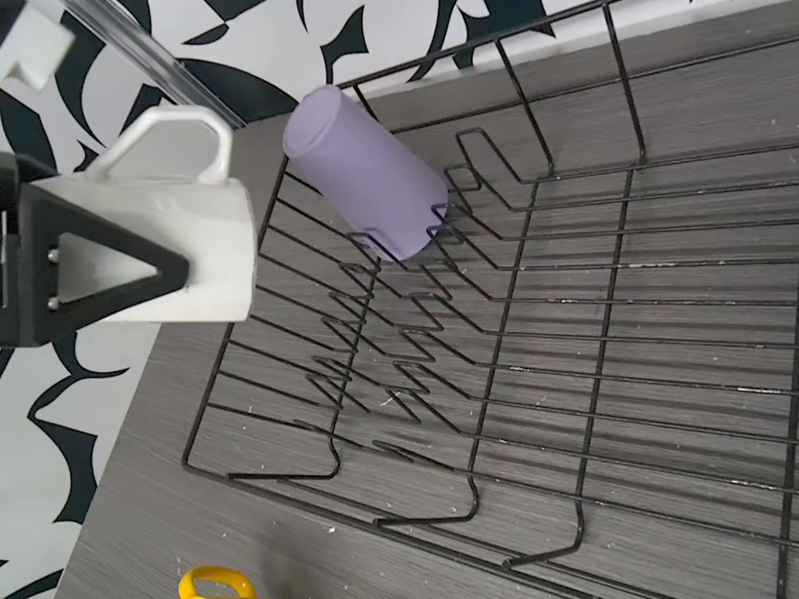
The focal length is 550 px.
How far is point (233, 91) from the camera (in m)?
0.76
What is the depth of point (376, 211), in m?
0.43
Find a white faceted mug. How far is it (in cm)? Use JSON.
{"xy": [177, 232], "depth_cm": 29.3}
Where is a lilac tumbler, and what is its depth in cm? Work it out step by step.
Pixel: (363, 174)
Edges: (333, 209), (396, 137)
Apparent size = sqrt((396 - 333)^2 + (209 - 137)^2) = 96 px
Physical size: about 7.1 cm
Distance from the camera = focal length * physical size / apparent size = 550 * 7.1 / 96 = 40.7 cm
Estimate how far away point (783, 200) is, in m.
0.36
